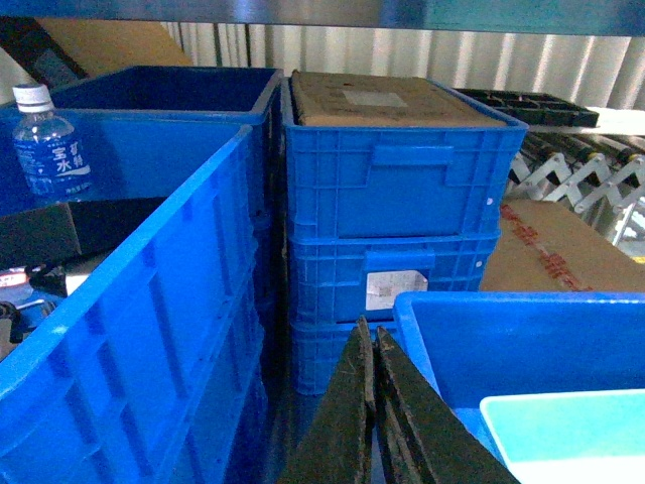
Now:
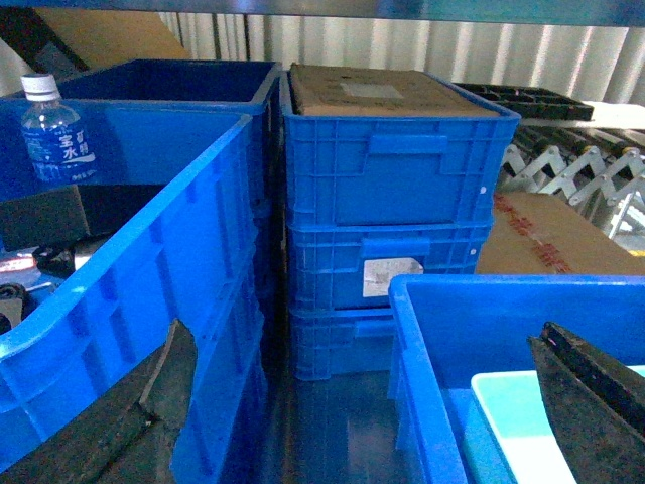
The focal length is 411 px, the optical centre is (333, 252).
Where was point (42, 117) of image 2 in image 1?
[35, 129]
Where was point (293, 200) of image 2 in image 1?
[294, 212]
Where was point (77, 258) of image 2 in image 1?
[68, 277]
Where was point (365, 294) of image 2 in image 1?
[368, 308]
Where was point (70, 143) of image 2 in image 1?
[63, 156]
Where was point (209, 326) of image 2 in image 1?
[206, 346]
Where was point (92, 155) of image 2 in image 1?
[87, 168]
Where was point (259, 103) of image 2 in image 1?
[259, 112]
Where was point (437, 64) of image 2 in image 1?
[440, 70]
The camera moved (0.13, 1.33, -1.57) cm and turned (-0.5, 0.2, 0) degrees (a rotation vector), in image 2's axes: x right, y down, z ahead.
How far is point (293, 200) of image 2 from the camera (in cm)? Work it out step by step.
Match in image 1: (294, 212)
Lens distortion: small
With the camera's turn undone = (294, 212) rotated by (0.5, -0.2, 0) degrees = (293, 208)
Disparity in y = 208 - 200 = 8 px, too small to triangulate
Depth by eye: about 57.0 cm
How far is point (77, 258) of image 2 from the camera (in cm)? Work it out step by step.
Match in image 1: (68, 277)
Lens distortion: small
With the camera's turn undone = (68, 277) rotated by (0.5, -0.2, 0) degrees = (66, 273)
Disparity in y = 273 - 258 = 15 px
Pixels from centre = 273 - 252 = 21 px
Depth = (focal length * move down - pixels from centre * move ahead) / disparity = (411 * 1.33 - 21 * (-1.57)) / 15 = (546.63 - (-32.97)) / 15 = 579.6 / 15 = 38.6 cm
